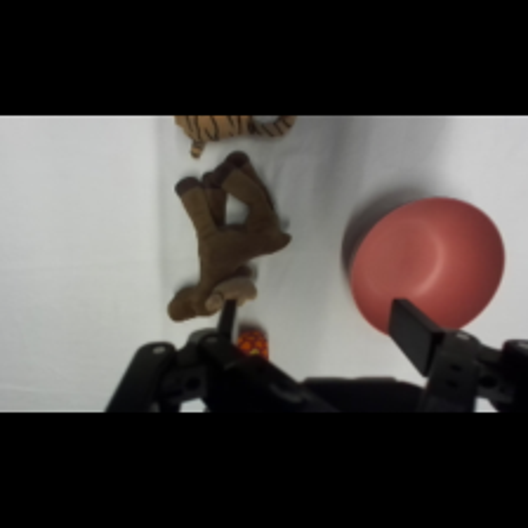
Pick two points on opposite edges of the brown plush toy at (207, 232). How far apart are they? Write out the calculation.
Actual size ~ 15.9 cm
Edge pixels: (184, 182), (241, 301)
Size in the image = sqrt((241 - 184)**2 + (301 - 182)**2) = 132 px
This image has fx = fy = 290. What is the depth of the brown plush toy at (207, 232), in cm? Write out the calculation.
Distance from the camera = focal length * actual size / size in the image = 290 * 15.9 / 132 = 34.9 cm
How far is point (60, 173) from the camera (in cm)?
36.1
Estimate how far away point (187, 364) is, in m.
0.107
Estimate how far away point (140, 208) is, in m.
0.374
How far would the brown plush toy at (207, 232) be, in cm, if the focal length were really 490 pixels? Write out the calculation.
Distance from the camera = focal length * actual size / size in the image = 490 * 15.9 / 132 = 59.0 cm
